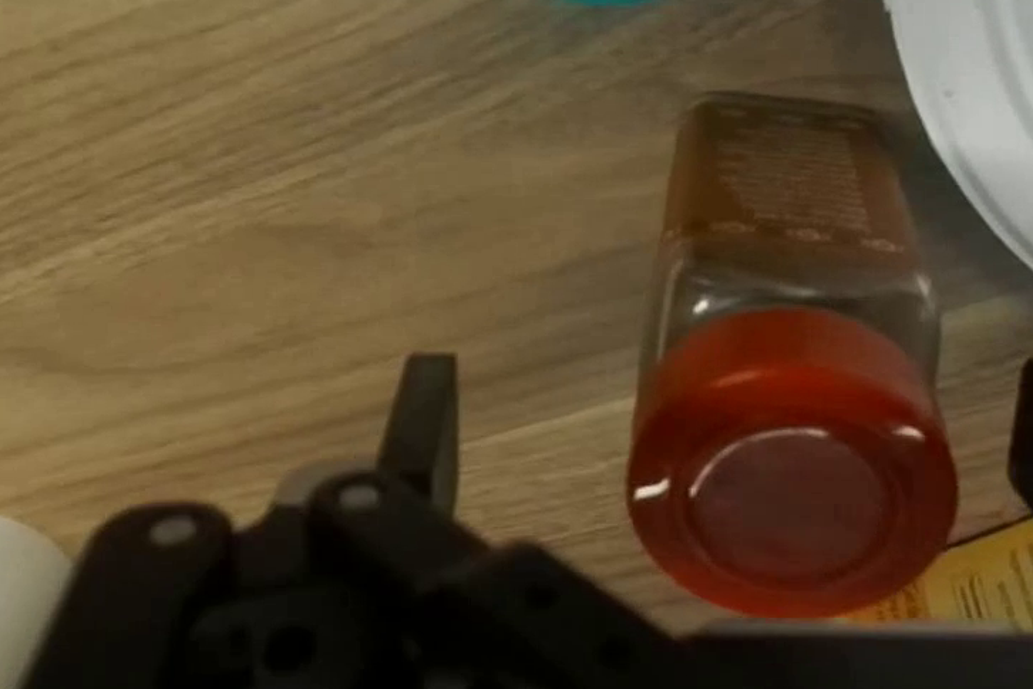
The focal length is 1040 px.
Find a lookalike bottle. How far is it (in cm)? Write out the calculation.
Location: (787, 467)
Edge pixels: (644, 342), (932, 375)
Span in the image = sqrt((932 - 644)^2 + (375 - 342)^2) = 290 px
Actual span: about 4.1 cm
Depth = focal length * actual span / span in the image = 1040 * 4.1 / 290 = 14.7 cm
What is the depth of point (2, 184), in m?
0.268
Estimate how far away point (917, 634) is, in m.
0.096
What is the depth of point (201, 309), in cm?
27.5
